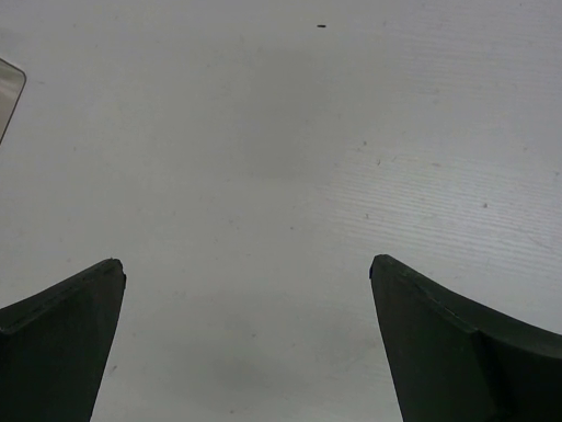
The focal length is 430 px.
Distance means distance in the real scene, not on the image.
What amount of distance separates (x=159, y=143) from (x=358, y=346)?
0.784ft

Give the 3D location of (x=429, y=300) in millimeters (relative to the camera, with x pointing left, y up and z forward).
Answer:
(-34, -21, 100)

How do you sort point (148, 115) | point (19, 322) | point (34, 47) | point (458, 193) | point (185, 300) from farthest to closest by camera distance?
point (34, 47) > point (148, 115) > point (185, 300) > point (458, 193) > point (19, 322)

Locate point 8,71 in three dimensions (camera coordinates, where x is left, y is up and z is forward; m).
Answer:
(0.272, 0.139, 0.416)

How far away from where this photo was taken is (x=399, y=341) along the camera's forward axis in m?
0.12

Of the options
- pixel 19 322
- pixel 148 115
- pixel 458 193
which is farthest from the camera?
pixel 148 115

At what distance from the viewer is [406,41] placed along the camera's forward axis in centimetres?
35.5

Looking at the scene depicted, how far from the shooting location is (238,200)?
1.190 ft

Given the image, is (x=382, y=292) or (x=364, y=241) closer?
(x=382, y=292)

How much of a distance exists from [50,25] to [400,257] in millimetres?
394

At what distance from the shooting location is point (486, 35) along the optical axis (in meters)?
0.35

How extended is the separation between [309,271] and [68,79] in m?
0.29

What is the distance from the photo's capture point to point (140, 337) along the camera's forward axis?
1.188ft

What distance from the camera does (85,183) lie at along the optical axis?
388mm

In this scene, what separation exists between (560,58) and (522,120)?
2.17 inches

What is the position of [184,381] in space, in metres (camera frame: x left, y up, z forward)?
(0.079, -0.140, 0.352)

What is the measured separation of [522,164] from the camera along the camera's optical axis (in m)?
0.33

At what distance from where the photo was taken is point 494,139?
0.34 meters

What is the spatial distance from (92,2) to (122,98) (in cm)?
10.7

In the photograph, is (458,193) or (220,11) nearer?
(458,193)

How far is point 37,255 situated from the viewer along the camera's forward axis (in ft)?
1.27

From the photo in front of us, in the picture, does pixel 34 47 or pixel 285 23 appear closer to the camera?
pixel 285 23
